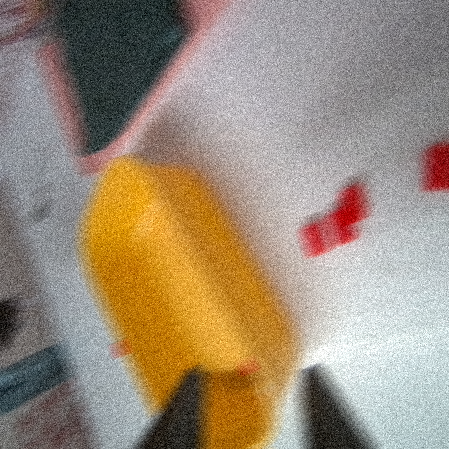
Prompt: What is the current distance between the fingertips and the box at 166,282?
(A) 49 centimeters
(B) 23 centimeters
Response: (B)

